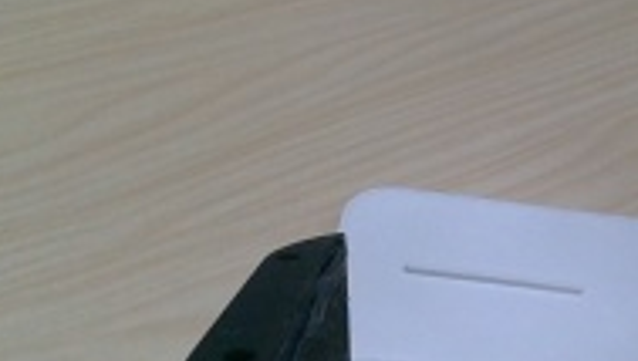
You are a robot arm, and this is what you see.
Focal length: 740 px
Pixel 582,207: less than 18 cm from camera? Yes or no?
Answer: No
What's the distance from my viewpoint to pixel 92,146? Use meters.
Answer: 0.294 m
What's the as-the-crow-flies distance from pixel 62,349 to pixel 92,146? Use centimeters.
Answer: 9.1 cm
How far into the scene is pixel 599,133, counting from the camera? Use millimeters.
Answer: 294 mm
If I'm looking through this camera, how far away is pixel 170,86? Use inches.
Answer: 12.6 in
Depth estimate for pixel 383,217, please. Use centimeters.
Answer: 24.2 cm
